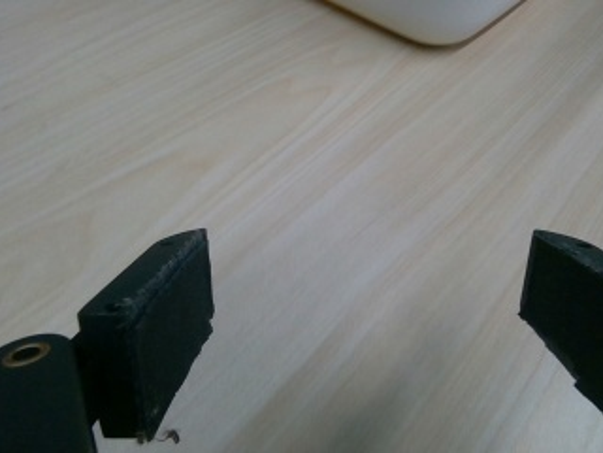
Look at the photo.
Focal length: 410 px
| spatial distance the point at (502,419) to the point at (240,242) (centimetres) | 11.5 |
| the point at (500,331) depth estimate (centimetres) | 14.6 |
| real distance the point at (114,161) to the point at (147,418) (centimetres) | 15.4 |
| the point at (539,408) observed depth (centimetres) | 13.1 |
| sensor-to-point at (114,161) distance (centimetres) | 19.8 |
